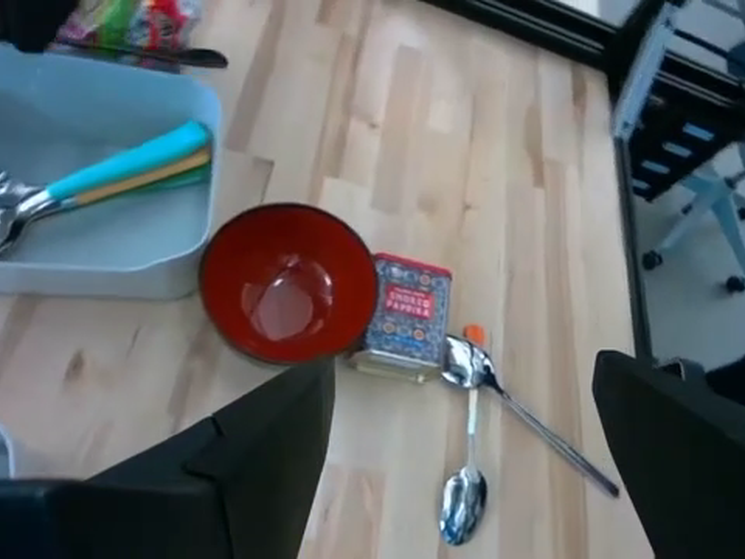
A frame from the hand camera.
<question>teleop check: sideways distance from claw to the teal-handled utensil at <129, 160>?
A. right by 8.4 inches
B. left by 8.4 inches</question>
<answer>B. left by 8.4 inches</answer>
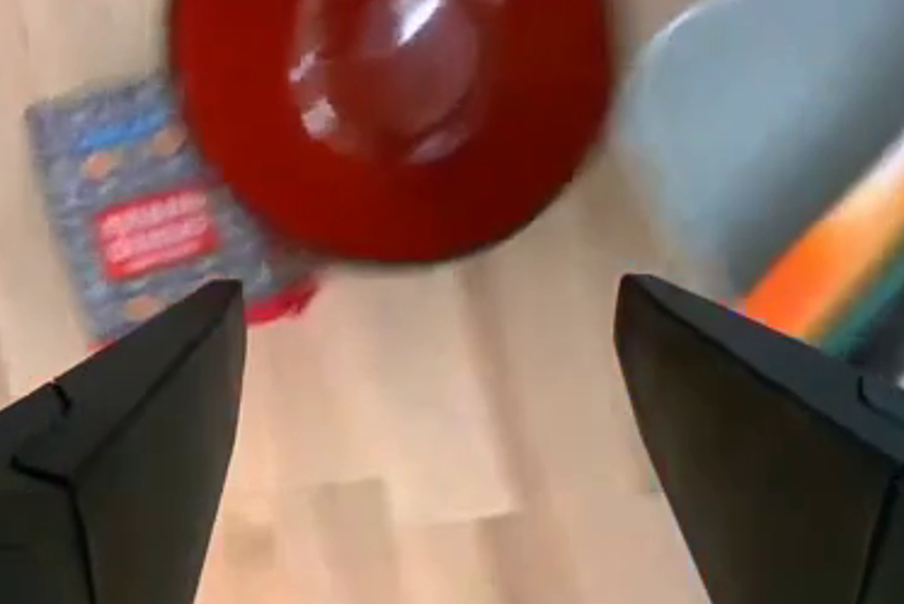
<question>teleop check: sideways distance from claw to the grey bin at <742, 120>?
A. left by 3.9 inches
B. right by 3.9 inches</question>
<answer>B. right by 3.9 inches</answer>
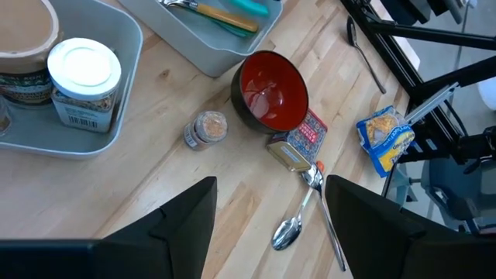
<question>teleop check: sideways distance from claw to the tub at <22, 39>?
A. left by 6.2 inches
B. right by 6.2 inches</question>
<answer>A. left by 6.2 inches</answer>
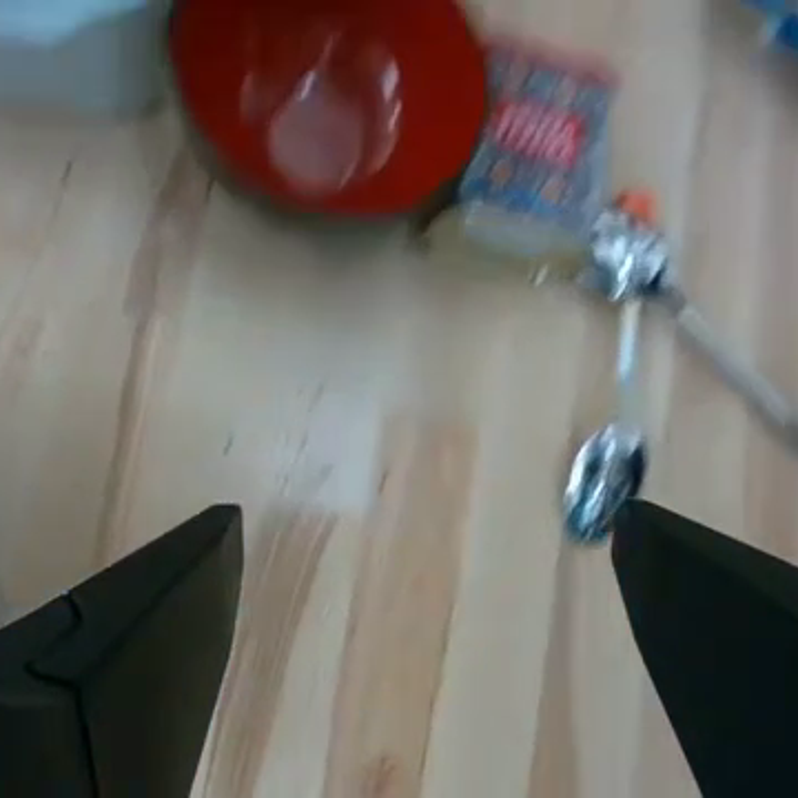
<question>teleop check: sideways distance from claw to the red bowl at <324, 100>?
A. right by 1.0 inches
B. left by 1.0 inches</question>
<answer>B. left by 1.0 inches</answer>
